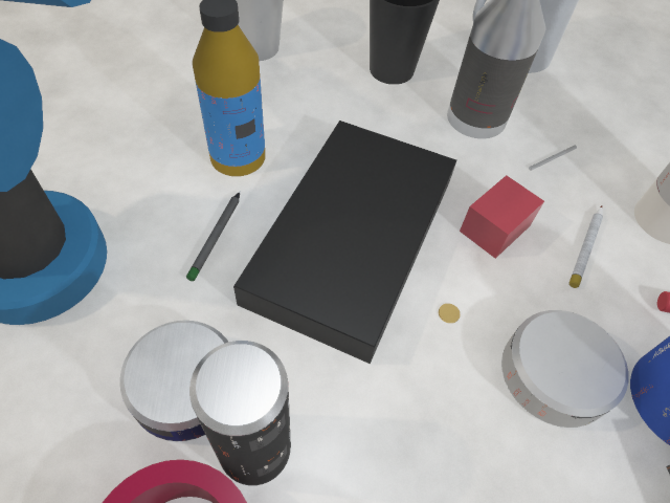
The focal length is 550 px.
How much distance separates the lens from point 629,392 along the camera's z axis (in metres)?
0.445

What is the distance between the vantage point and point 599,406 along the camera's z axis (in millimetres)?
400

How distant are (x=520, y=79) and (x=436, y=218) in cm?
15.7

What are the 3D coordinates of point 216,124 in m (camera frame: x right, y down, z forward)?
(-0.107, -0.115, 0.492)

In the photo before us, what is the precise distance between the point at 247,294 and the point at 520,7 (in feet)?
1.117

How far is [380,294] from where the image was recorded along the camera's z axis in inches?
17.39

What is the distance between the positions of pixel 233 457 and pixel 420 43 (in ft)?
1.527

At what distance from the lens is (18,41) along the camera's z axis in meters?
0.648

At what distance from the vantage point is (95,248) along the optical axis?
454 millimetres

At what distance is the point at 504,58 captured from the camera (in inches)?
20.13

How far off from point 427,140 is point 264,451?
15.08 inches

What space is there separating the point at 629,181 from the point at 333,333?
0.356 m

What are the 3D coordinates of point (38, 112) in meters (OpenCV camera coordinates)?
(-0.202, -0.094, 0.365)

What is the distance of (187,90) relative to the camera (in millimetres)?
614

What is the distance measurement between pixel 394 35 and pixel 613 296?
0.331m

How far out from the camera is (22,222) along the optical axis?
39.3 centimetres

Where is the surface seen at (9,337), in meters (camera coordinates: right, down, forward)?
(-0.266, 0.071, 0.438)

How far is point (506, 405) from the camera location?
1.419 feet
